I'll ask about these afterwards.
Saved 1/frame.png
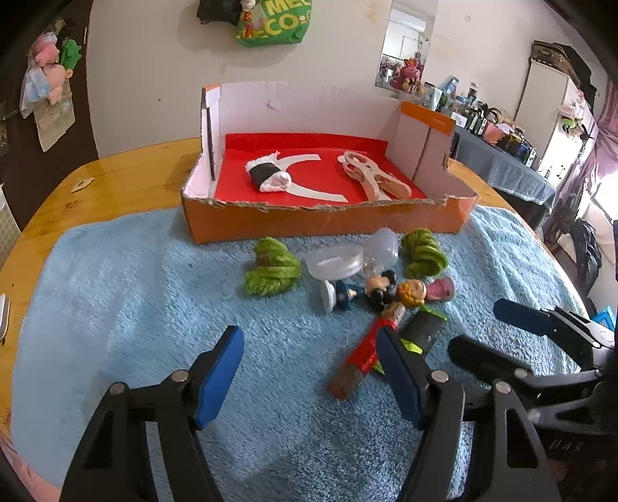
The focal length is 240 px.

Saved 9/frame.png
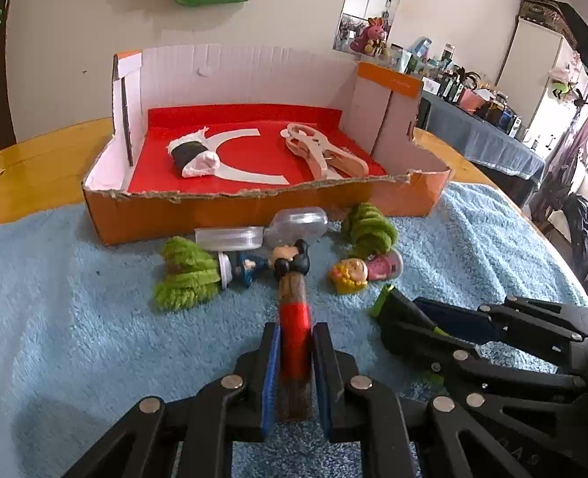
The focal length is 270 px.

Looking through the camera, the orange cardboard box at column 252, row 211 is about 15.0 cm away.
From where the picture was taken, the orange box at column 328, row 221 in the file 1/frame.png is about 17.0 cm away.
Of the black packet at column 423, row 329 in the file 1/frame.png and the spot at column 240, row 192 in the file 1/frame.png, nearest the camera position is the black packet at column 423, row 329 in the file 1/frame.png.
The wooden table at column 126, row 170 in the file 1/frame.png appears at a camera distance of 28.0 cm.
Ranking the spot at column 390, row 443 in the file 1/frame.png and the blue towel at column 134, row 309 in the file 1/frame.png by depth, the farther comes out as the blue towel at column 134, row 309 in the file 1/frame.png.
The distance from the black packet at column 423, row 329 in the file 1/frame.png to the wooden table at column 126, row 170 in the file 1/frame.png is 44.5 cm.
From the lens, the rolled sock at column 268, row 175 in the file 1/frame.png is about 22.4 cm away.
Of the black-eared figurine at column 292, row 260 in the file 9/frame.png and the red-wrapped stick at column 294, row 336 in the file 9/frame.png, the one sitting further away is the black-eared figurine.
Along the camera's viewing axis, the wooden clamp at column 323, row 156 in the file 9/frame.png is 23.9 cm out.
